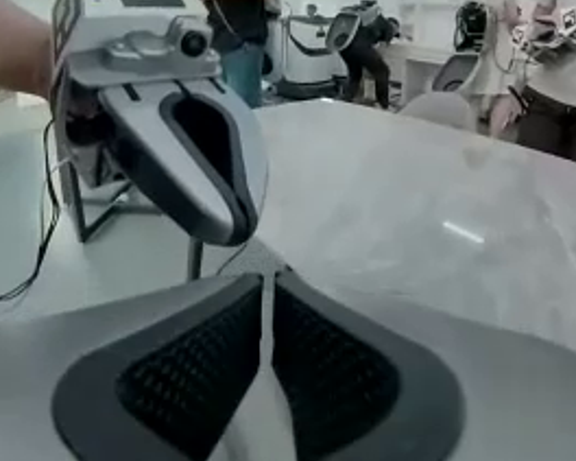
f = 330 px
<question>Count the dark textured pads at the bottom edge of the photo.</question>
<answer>There are two dark textured pads.</answer>
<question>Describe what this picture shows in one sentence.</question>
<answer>A gripper's two dark textured jaws are in the foreground beside another grey gripper-like device, with a large pale table and people and chairs in a bright room behind them.</answer>
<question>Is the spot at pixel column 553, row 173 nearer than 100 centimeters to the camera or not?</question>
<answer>Yep.</answer>
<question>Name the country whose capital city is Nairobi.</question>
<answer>Nairobi is the capital of Kenya.</answer>
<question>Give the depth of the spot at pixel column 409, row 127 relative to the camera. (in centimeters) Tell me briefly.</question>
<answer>Approximately 86.1 centimeters.</answer>
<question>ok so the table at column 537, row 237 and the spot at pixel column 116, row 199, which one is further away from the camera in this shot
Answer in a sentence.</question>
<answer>It's the spot at pixel column 116, row 199.</answer>
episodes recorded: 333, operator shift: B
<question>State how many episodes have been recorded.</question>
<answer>333 episodes have been recorded.</answer>
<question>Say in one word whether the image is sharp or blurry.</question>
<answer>Blurry</answer>
